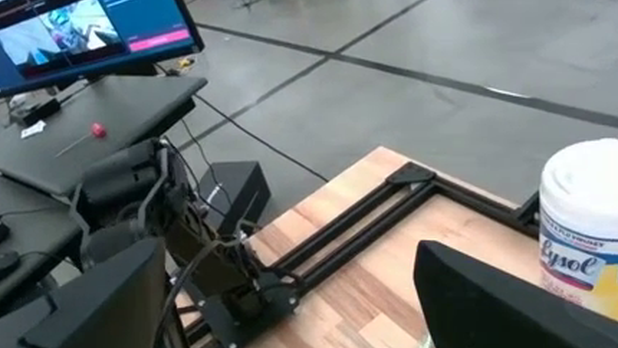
gap fingertips the white Lysol wipes canister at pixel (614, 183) (mm) = 436
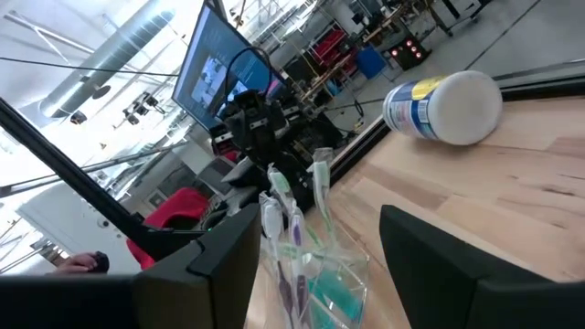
gap fingertips the white Lysol wipes canister (mm) = 394
